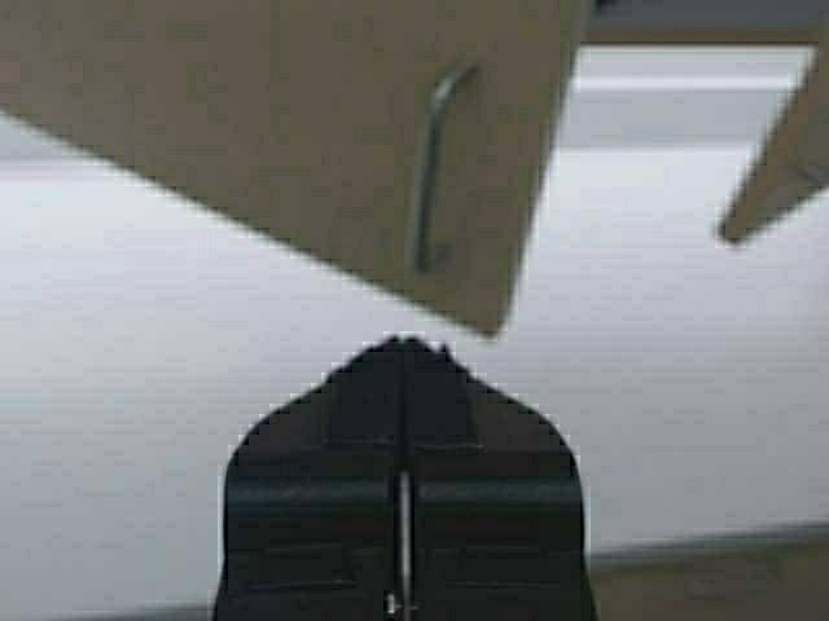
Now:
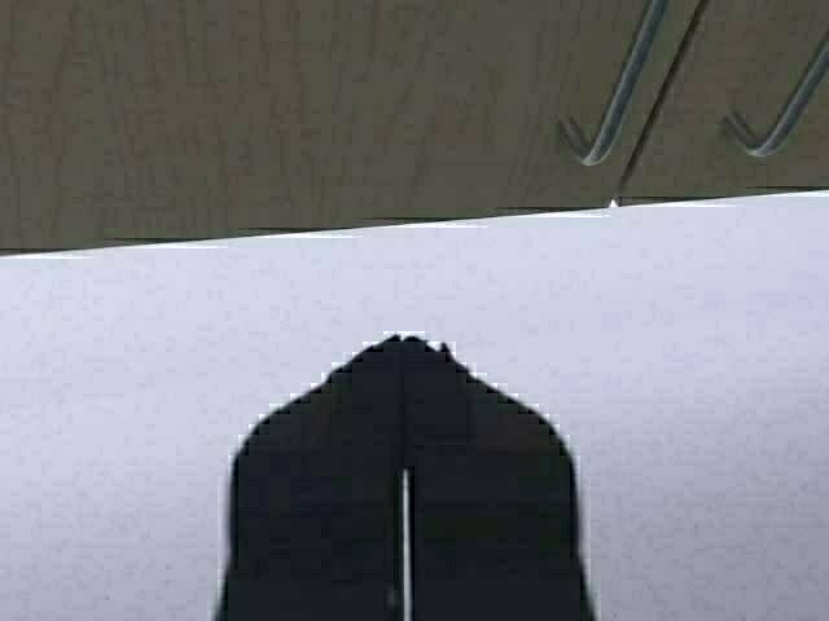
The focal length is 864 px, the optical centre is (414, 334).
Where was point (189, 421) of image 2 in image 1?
[279, 283]
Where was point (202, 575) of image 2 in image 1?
[285, 370]
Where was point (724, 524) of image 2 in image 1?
[666, 372]
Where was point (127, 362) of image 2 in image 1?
[237, 246]
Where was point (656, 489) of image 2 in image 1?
[616, 347]
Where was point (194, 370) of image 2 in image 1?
[284, 254]
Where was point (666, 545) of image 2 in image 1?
[620, 380]
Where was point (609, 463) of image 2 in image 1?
[583, 329]
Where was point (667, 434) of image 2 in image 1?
[630, 315]
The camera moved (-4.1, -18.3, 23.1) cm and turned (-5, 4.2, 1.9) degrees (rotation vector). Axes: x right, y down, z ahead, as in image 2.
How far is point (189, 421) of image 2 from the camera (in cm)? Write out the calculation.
In image 1: (279, 283)
Lens distortion: small
Corrected for the turn = (279, 283) rotated by (5, -4.2, -1.9) degrees = (209, 211)
Shift in y = 211 - 421 = -210 px
Pixels from centre = 211 - 334 = -123 px
Depth = (focal length · move down - pixels from centre · move ahead) / shift = (864 · (-18.3) - (-123) · 23.1) / (-210) = (-15811.2 - (-2841.3)) / (-210) = -12969.9 / (-210) = 61.8 cm
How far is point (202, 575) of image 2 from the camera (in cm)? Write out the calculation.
In image 1: (285, 370)
Lens distortion: small
Corrected for the turn = (285, 370) rotated by (5, -4.2, -1.9) degrees = (219, 300)
Shift in y = 300 - 575 = -275 px
Pixels from centre = 300 - 334 = -34 px
Depth = (focal length · move down - pixels from centre · move ahead) / shift = (864 · (-18.3) - (-34) · 23.1) / (-275) = (-15811.2 - (-785.4)) / (-275) = -15025.8 / (-275) = 54.6 cm
